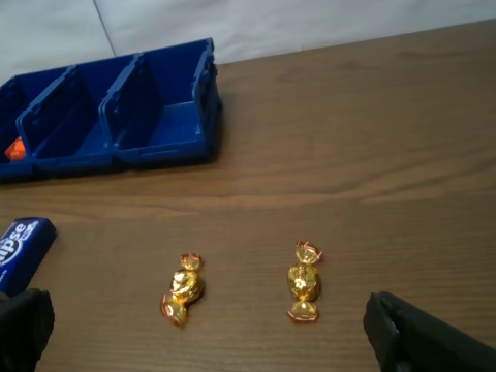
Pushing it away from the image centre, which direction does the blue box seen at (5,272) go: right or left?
left

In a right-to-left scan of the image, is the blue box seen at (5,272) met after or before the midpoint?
after

